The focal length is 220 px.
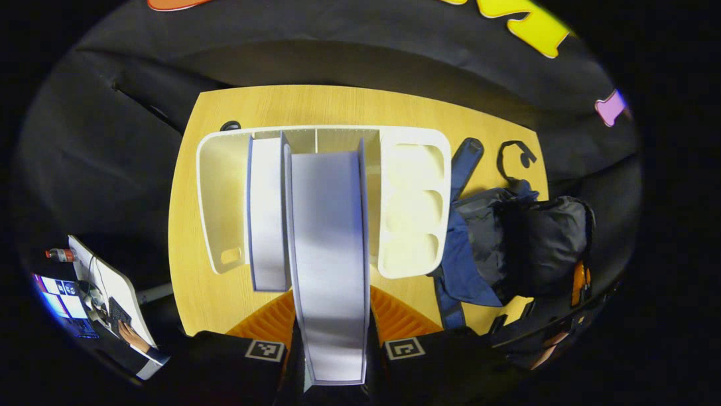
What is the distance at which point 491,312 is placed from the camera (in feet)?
1.53

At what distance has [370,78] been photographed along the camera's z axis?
392 mm

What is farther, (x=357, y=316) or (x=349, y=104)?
(x=349, y=104)

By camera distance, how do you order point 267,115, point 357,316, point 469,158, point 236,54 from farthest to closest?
point 469,158
point 267,115
point 236,54
point 357,316

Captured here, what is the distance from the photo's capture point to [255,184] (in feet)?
0.53

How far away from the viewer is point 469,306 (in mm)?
450

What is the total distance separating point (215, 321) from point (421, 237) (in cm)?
49.8

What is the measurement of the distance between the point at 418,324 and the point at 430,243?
213 mm

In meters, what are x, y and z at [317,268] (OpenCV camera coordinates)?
(-0.021, 0.038, 0.100)

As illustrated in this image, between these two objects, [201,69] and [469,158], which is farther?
[469,158]

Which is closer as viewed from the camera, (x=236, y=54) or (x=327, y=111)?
(x=236, y=54)

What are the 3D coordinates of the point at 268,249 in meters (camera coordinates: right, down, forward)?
(-0.076, 0.045, 0.159)

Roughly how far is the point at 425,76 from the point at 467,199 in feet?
1.04

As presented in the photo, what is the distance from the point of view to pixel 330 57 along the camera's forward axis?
1.009 feet

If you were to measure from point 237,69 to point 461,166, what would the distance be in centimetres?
56.9

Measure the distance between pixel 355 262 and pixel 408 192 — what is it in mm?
178

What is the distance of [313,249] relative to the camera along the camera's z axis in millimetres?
100

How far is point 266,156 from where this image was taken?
0.540ft

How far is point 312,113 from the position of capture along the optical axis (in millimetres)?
409

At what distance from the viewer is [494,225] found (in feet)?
1.42

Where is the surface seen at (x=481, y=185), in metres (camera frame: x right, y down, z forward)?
(0.313, -0.048, 0.477)

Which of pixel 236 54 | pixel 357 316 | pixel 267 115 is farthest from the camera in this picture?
pixel 267 115

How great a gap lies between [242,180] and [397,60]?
0.41m
